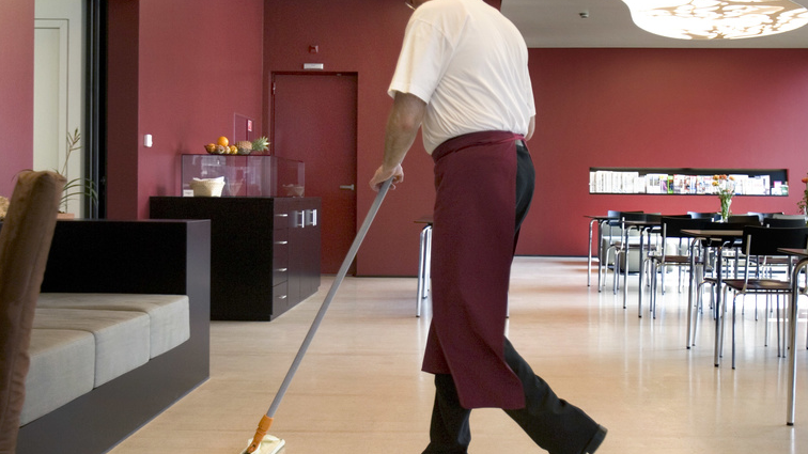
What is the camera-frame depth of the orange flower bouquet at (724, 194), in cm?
663.9
